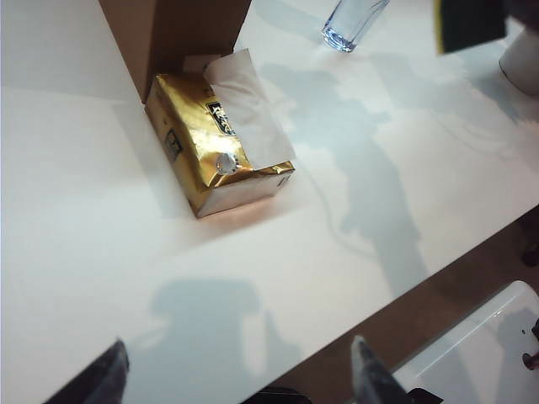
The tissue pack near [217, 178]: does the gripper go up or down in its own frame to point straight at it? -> Go down.
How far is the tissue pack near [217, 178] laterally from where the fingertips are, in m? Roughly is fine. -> That's 0.05 m to the left.
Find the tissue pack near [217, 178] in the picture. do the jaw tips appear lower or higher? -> The jaw tips are lower in the picture.
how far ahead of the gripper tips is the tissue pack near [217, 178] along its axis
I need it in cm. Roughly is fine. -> 25 cm along the approach axis.
